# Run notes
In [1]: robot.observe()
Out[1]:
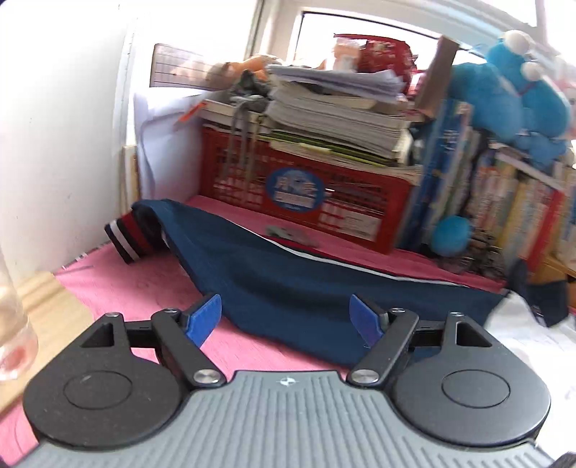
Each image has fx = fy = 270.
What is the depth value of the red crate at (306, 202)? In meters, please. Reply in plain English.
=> 0.45m, roughly.
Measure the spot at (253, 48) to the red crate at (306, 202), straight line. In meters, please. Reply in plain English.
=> Approximately 0.42m.
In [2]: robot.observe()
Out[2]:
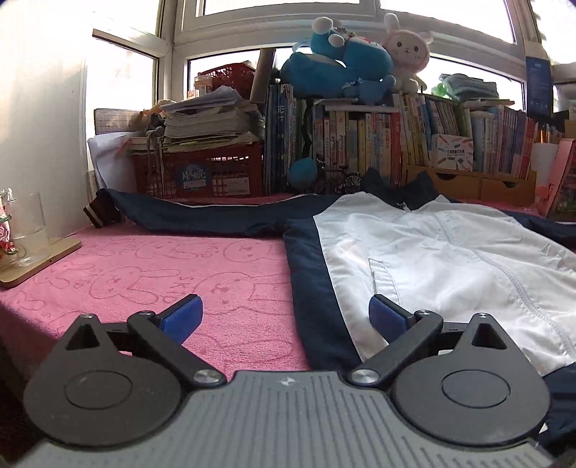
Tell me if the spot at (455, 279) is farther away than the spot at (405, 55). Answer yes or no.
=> No
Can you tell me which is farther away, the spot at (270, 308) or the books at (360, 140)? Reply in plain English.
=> That's the books at (360, 140).
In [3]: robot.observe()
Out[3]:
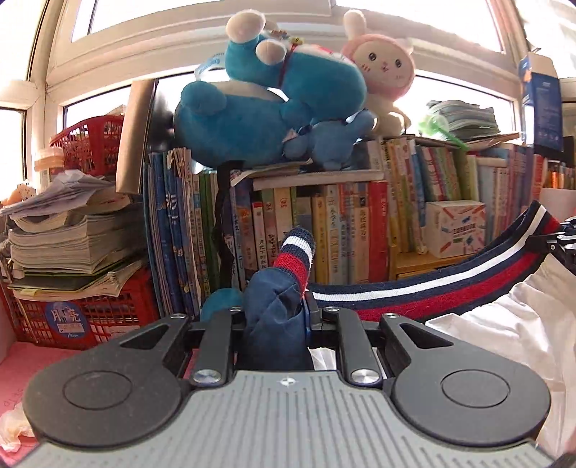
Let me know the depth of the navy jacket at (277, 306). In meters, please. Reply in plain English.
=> It's about 0.10m away.
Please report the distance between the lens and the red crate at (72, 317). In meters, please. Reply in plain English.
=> 0.31m.
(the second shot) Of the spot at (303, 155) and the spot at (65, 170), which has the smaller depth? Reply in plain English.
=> The spot at (65, 170) is the nearer one.
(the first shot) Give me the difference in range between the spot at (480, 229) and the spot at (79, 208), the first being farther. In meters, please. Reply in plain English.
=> Approximately 0.17m.
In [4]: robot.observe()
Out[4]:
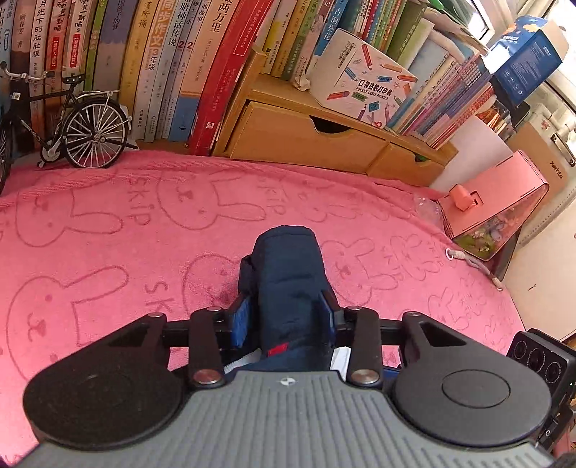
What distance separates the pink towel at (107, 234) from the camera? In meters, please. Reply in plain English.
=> Estimated at 0.15m.
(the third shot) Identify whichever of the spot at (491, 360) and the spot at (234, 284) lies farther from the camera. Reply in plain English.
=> the spot at (234, 284)
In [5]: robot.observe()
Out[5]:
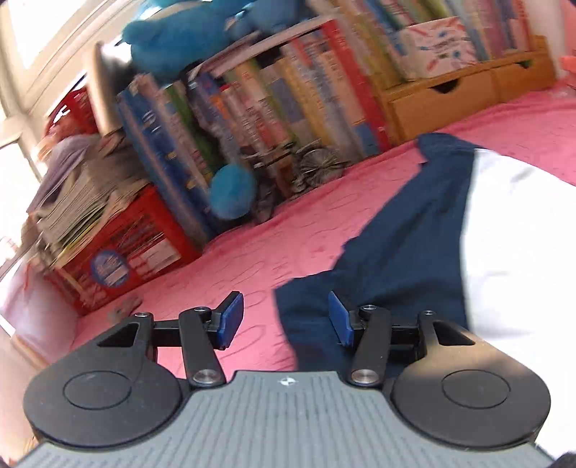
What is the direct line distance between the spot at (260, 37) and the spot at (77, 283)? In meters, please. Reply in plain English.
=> 0.55m
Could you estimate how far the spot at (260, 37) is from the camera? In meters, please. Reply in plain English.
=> The camera is 0.33m from the spot at (260, 37).
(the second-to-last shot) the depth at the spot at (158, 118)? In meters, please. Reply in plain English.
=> That's 0.23m.
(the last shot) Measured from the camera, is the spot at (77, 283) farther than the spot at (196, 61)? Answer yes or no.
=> Yes
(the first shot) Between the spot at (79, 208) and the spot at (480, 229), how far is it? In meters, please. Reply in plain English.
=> The distance is about 0.64m.
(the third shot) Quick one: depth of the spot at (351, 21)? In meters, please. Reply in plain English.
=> Its depth is about 0.42m.
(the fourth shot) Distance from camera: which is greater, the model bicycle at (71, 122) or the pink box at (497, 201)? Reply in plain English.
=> It's the pink box.
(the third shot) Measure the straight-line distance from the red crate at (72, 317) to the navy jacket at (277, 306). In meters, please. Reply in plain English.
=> It's about 0.41m.
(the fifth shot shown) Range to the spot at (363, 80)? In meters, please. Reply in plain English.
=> The camera is 0.33m from the spot at (363, 80).
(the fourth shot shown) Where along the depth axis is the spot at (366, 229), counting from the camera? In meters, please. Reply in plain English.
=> It's 0.35m away.
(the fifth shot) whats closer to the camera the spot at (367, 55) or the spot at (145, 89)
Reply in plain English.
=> Looks like the spot at (145, 89).
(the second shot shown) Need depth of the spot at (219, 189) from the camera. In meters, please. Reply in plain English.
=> That's 0.66m.
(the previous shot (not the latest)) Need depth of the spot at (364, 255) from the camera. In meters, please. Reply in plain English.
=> 0.32m or so.
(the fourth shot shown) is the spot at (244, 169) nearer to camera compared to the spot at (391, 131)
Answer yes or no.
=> Yes
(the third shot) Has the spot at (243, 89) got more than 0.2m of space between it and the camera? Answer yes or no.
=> Yes
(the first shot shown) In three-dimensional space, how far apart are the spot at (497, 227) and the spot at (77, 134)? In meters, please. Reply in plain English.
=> Approximately 0.69m.
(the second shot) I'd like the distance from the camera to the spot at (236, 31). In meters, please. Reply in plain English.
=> About 0.70m from the camera.
